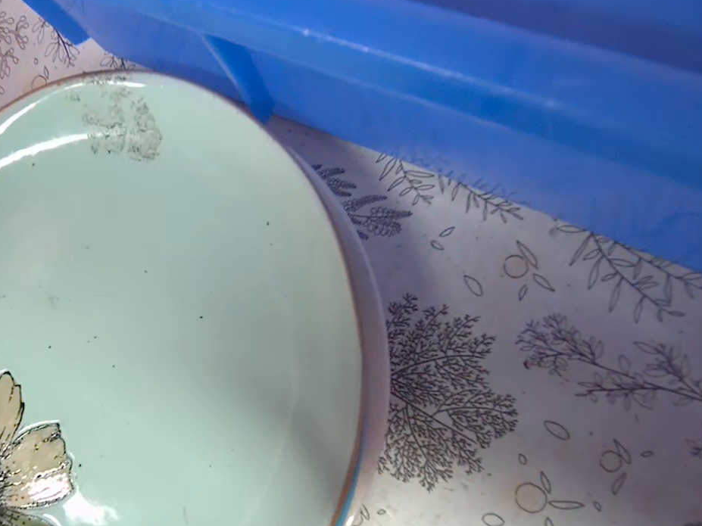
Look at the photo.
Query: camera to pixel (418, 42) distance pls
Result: approx. 0.108 m
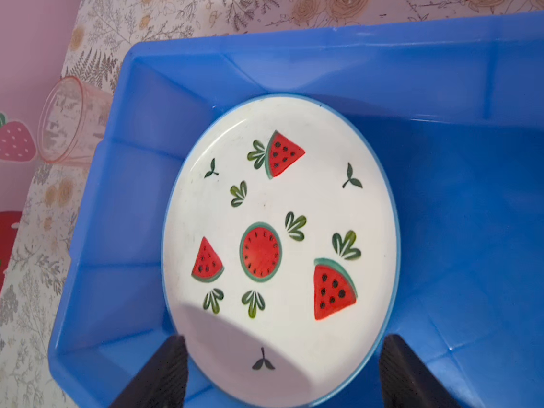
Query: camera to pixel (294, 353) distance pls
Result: approx. 0.220 m
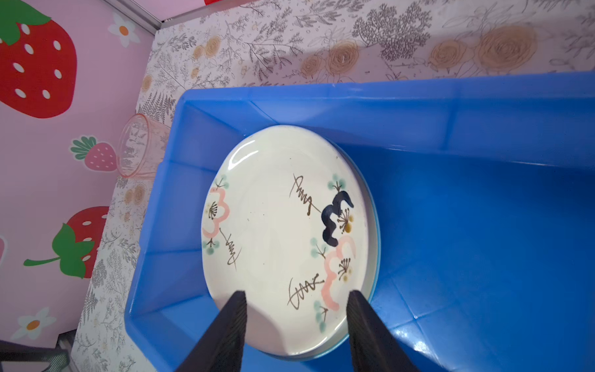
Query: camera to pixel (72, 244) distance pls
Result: approx. 0.511 m
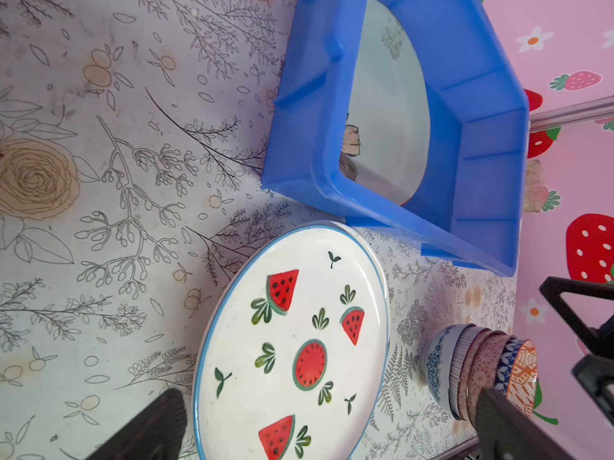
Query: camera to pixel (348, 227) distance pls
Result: approx. 0.289 m
